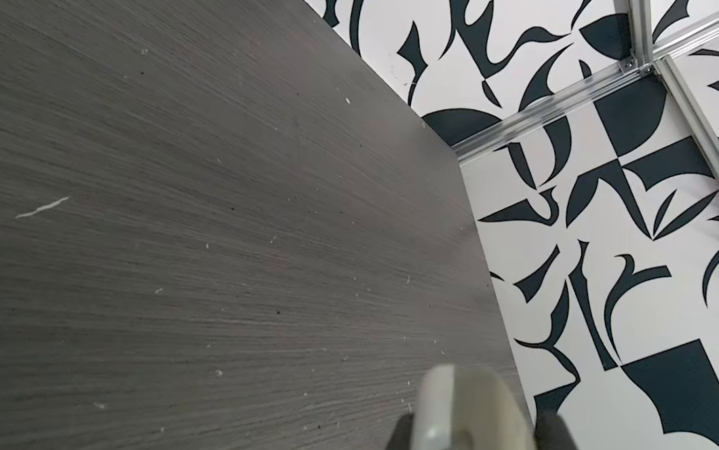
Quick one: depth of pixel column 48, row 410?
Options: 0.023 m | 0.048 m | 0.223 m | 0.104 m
0.223 m
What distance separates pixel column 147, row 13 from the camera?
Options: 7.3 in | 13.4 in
13.4 in
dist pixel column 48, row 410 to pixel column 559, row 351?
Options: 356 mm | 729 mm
729 mm
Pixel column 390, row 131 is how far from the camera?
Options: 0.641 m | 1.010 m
0.641 m
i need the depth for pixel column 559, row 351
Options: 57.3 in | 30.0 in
30.0 in
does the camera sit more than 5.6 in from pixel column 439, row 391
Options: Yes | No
No
